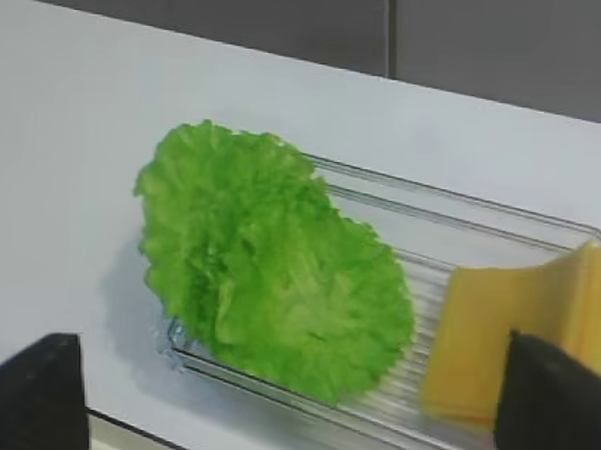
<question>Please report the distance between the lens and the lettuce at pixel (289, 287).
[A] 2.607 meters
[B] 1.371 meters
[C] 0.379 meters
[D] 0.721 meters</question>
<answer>C</answer>
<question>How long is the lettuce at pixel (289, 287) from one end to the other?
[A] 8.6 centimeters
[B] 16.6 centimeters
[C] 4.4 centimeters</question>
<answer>B</answer>
